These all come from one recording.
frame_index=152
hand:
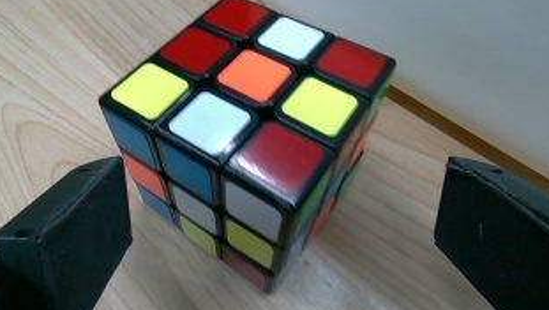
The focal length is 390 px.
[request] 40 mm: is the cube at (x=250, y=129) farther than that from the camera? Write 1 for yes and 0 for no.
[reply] 1
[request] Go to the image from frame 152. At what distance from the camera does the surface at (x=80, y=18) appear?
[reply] 199 mm
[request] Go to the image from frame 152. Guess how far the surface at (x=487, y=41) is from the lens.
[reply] 126 mm
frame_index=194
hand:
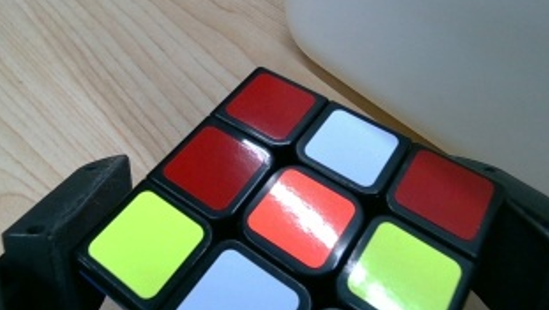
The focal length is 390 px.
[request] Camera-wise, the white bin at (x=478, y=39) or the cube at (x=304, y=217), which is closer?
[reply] the cube
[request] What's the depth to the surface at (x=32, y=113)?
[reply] 149 mm
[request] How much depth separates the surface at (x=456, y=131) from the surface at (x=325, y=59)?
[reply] 27 mm
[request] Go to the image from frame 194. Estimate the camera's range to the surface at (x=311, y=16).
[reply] 143 mm
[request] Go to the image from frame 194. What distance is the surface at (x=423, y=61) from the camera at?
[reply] 117 mm
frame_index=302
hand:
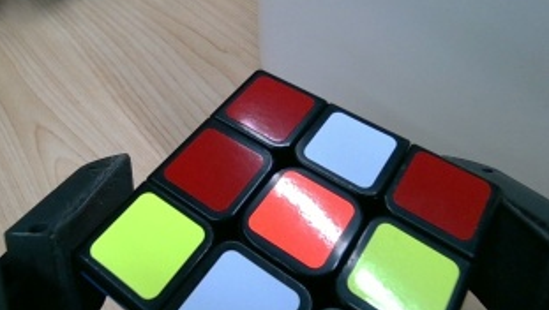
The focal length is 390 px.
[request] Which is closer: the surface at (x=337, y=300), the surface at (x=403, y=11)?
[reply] the surface at (x=337, y=300)
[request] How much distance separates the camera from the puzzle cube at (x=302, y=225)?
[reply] 70 mm
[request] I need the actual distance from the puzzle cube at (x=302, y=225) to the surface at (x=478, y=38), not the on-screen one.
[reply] 89 mm
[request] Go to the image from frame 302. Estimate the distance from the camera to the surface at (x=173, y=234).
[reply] 67 mm
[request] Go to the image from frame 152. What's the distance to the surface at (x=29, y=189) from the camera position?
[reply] 137 mm
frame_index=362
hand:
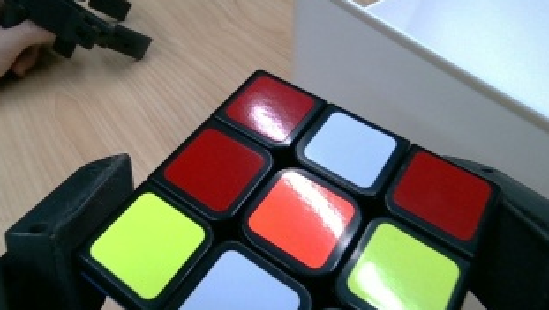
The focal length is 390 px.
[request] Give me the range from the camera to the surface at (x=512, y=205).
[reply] 76 mm
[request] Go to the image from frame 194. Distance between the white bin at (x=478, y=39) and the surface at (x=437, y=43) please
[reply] 12 mm
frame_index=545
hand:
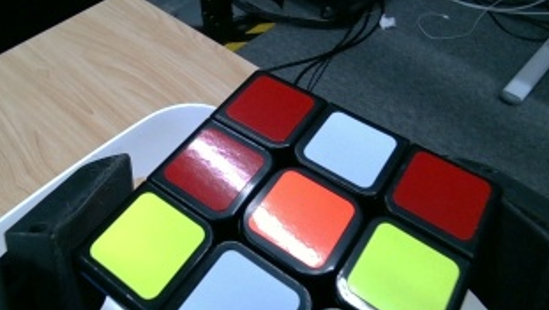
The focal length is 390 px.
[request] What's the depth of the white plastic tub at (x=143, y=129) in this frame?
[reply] 218 mm
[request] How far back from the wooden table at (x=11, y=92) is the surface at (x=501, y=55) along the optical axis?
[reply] 1058 mm
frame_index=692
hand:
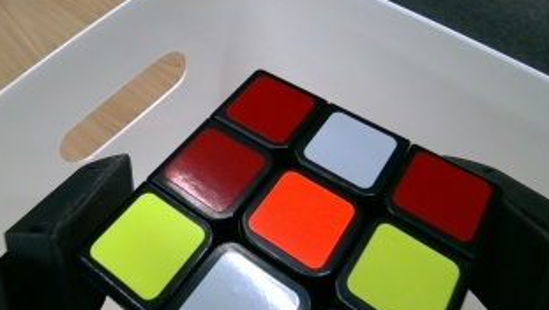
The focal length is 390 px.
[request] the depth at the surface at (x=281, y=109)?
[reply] 84 mm
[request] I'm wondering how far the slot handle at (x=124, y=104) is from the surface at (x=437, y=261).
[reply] 310 mm
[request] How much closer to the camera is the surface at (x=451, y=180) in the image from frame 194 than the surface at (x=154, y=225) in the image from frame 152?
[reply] 57 mm
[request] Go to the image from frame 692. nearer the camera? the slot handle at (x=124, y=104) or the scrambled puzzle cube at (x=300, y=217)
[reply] the scrambled puzzle cube
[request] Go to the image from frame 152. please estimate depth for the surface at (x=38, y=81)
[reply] 170 mm
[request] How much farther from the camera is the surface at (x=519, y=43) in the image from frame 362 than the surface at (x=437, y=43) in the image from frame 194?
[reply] 181 mm
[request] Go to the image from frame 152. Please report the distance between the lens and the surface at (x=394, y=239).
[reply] 135 mm
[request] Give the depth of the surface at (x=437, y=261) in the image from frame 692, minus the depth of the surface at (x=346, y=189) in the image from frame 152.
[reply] -76 mm
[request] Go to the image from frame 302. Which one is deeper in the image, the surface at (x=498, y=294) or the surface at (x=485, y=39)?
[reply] the surface at (x=485, y=39)
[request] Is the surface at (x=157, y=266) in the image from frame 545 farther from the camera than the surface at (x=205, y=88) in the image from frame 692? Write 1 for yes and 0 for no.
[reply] 0
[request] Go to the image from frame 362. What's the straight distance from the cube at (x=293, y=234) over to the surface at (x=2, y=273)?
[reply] 50 mm
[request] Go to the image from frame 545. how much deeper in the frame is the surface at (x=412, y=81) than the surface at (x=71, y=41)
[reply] 895 mm
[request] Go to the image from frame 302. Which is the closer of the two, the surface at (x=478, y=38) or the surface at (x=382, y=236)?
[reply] the surface at (x=382, y=236)
